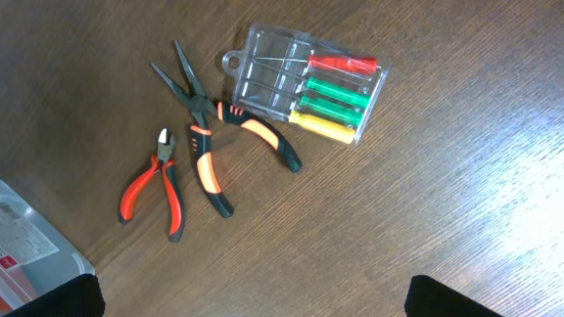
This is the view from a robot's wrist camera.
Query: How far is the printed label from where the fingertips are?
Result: ~32.2 centimetres
